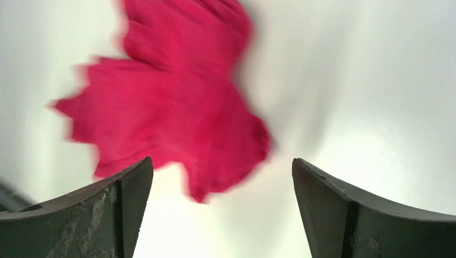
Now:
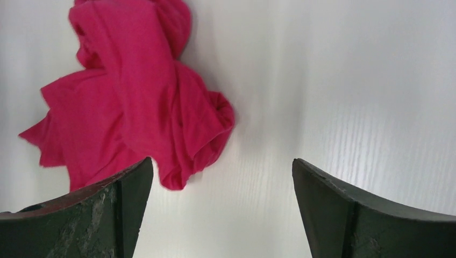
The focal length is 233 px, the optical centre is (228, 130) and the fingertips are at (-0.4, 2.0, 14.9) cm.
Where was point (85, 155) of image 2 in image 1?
[114, 139]
